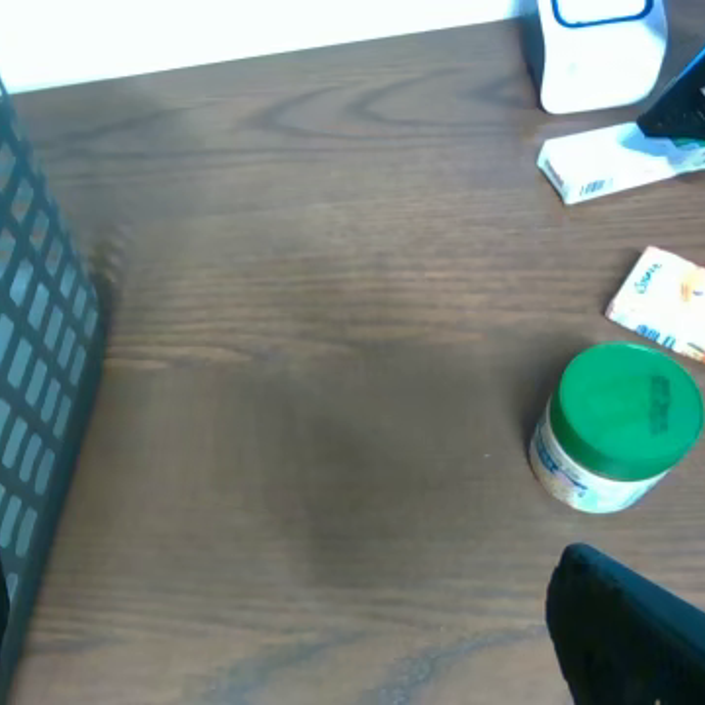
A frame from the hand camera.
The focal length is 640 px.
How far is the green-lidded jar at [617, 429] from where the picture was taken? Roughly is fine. 30 cm
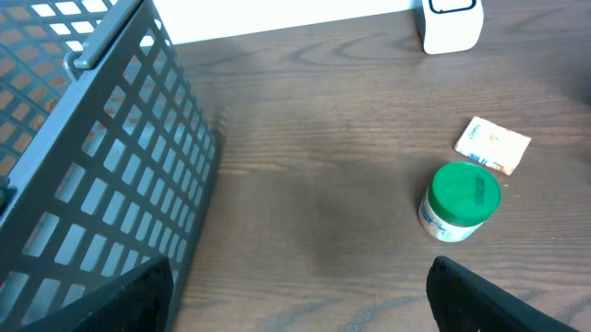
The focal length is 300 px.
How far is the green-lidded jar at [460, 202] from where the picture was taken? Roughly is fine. 30 cm
